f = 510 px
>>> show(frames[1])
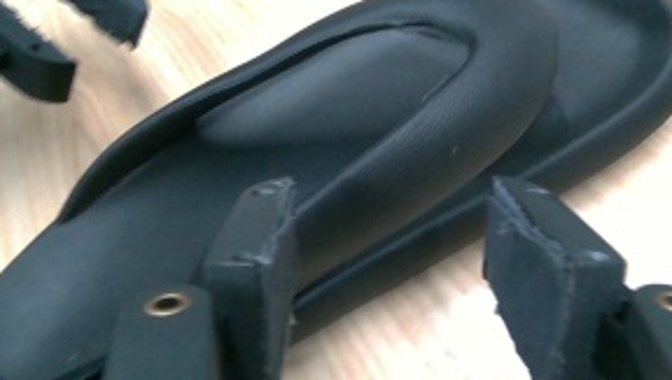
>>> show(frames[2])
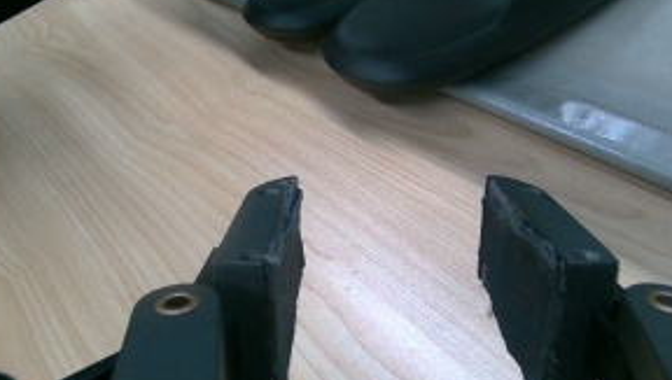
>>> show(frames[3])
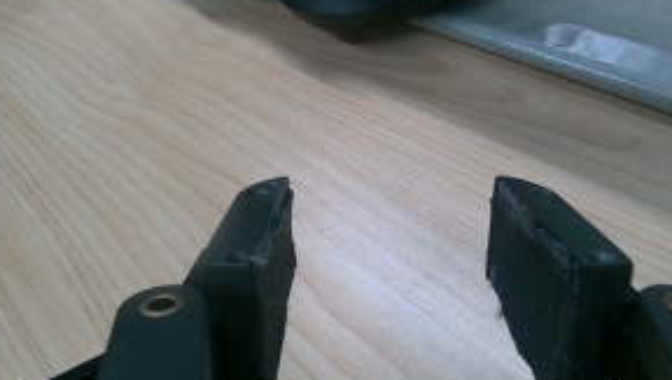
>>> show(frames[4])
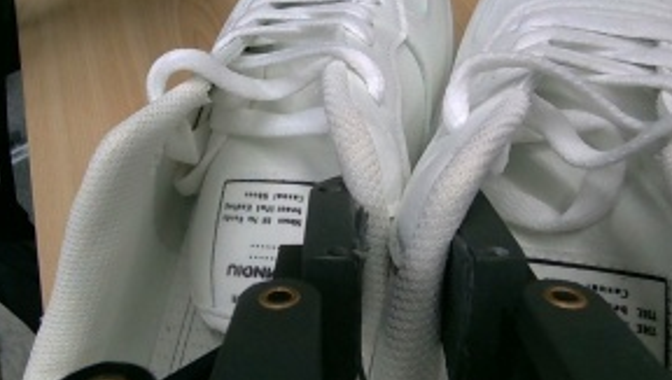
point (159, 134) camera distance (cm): 11.6
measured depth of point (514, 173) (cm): 13.3
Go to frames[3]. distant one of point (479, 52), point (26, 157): point (26, 157)
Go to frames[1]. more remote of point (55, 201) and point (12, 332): point (55, 201)
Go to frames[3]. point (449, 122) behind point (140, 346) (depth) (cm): 14.1
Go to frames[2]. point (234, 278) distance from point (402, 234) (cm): 15.4
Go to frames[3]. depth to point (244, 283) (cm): 7.3
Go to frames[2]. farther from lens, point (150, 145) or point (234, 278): point (150, 145)
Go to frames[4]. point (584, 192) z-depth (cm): 11.8
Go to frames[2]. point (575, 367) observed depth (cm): 7.7
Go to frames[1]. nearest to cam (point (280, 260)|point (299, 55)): point (280, 260)
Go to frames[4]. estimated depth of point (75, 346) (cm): 9.9
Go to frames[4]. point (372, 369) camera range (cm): 9.4
